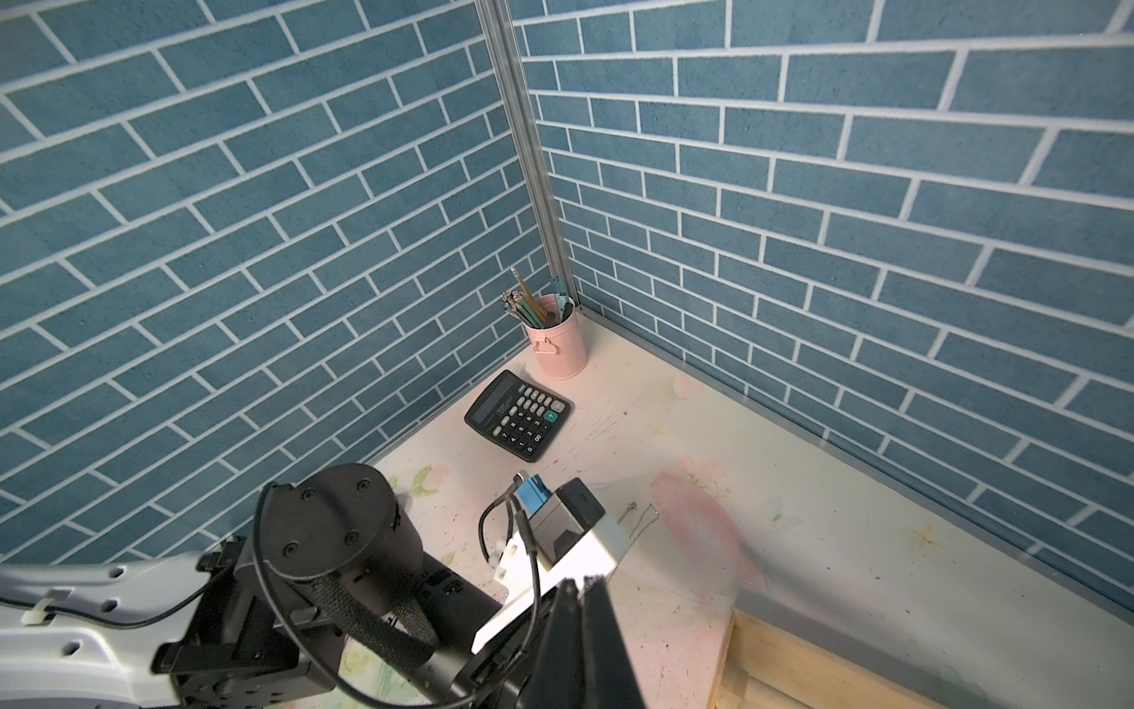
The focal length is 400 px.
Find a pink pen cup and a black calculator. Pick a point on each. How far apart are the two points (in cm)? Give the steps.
Pink pen cup: at (557, 343), depth ≈ 67.4 cm
Black calculator: at (517, 415), depth ≈ 67.0 cm
Gap in the image plane ≈ 13.1 cm
Depth gap = 67.4 − 67.0 = 0.4 cm
Distance = √(gap in the image plane² + depth gap²) = √(13.1² + 0.4²) = 13.1 cm
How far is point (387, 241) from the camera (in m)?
0.623
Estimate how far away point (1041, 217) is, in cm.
28.9
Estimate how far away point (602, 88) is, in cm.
52.2
